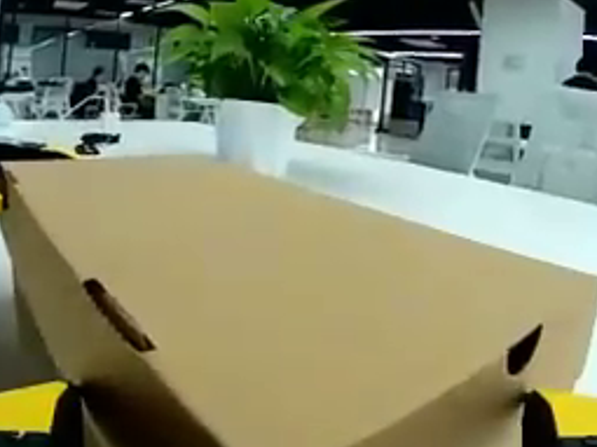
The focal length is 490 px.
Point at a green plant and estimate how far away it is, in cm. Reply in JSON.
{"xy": [249, 47], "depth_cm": 78.5}
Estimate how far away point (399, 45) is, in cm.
534.8
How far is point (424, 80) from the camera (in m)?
5.256
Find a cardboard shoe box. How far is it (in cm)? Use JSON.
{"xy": [305, 363], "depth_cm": 9.3}
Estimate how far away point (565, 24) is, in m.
4.569
